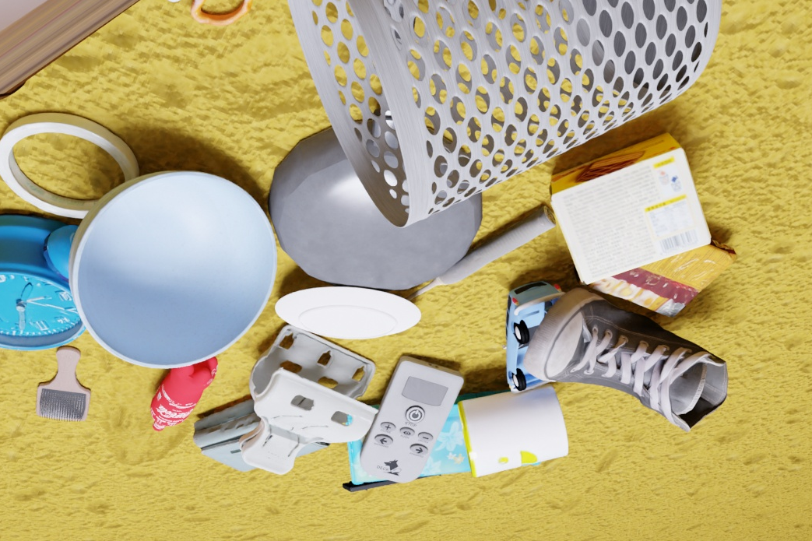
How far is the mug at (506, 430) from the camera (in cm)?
78.2
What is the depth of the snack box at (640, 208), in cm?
57.3
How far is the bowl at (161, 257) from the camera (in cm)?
54.5
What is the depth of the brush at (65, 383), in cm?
73.3
